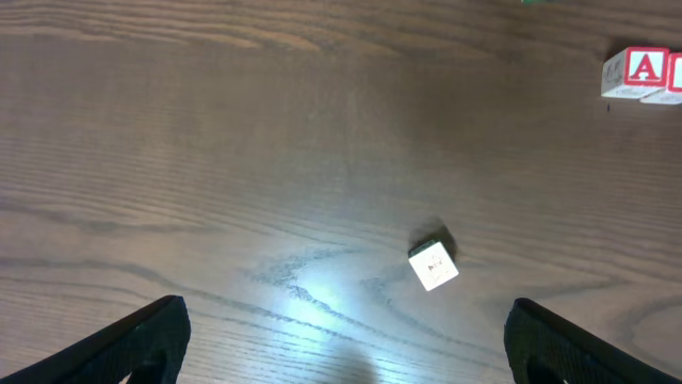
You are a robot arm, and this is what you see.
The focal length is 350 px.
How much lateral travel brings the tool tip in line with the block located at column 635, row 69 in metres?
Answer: right: 0.22
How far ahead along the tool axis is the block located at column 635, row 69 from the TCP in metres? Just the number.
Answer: 0.21
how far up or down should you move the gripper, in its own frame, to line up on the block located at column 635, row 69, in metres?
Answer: up: 0.04
